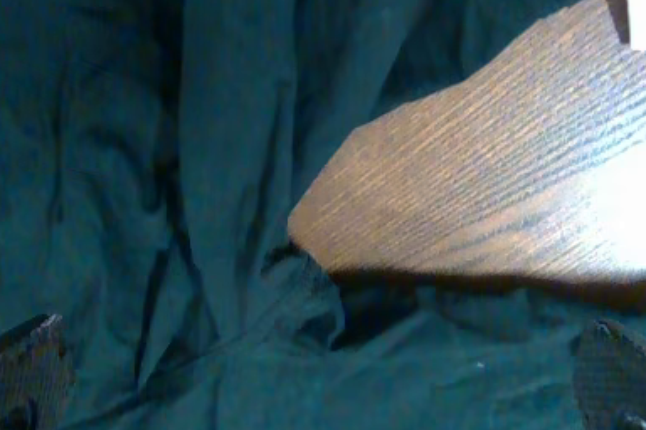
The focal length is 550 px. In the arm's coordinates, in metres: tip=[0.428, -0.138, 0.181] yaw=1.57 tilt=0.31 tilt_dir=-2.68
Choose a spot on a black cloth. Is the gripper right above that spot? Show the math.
Black cloth: at (71, 123)
Spot straight below the gripper: (377, 158)
Offset right in the picture ≈ -0.166 m
Offset up in the picture ≈ 0.016 m
Picture right, in the arm's axes = (cos(yaw), sin(yaw)) = (cos(1.57), sin(1.57)) = (0.001, 1.000)
Picture up, in the arm's axes = (-sin(yaw), cos(yaw)) = (-1.000, 0.001)
Move = offset right × picture right + offset up × picture up = -0.166 × (0.001, 1.000) + 0.016 × (-1.000, 0.001) = (-0.016, -0.166) m
New position = tip + move = (0.428, -0.138) + (-0.016, -0.166) = (0.412, -0.304) m
Distance to move = √((-0.016)² + (-0.166)²) = 0.167 m
Lined up (within 0.02 m)? 0.167 ≥ 0.02, so no
